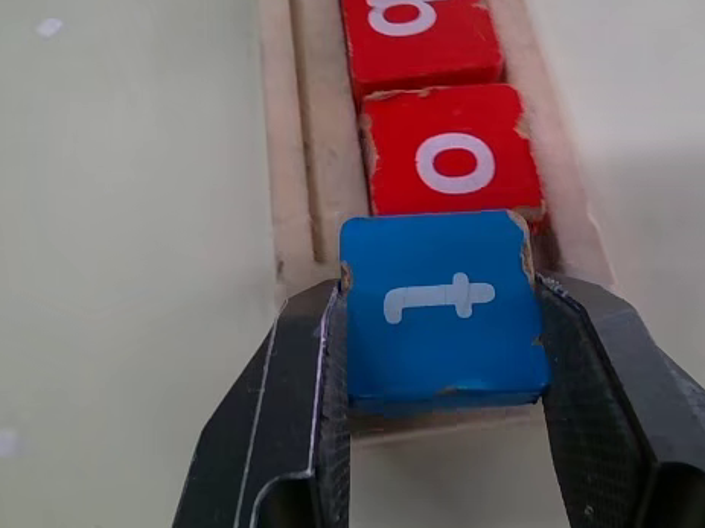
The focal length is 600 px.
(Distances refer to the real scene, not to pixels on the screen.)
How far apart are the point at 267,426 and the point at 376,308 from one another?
3.5 cm

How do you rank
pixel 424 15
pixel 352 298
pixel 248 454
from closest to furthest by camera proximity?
1. pixel 248 454
2. pixel 352 298
3. pixel 424 15

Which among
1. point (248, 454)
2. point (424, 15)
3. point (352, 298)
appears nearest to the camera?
point (248, 454)

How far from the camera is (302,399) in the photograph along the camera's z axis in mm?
66

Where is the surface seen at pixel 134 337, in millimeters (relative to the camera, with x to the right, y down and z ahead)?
(-42, 14, 116)

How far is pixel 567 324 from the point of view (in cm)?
7.9

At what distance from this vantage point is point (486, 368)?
87 mm

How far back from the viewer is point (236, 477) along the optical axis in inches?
2.33

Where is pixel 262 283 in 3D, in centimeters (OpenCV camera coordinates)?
(-1.7, 0.4, 11.8)

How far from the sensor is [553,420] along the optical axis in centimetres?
8.5

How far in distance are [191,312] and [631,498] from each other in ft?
0.28

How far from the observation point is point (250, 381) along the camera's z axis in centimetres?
7.0

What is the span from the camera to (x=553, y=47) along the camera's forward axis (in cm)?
13.6

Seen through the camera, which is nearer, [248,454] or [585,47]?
[248,454]

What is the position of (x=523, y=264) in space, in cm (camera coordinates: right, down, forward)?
(2.7, 0.0, 9.5)

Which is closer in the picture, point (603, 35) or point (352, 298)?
point (352, 298)

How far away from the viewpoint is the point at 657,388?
0.206 ft

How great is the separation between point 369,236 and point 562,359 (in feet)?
0.12

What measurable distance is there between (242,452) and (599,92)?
4.40 inches

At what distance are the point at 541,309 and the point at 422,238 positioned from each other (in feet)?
0.07

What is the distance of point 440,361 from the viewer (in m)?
0.09

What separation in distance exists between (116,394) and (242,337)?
2.5 cm

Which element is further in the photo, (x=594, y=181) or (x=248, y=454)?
(x=594, y=181)
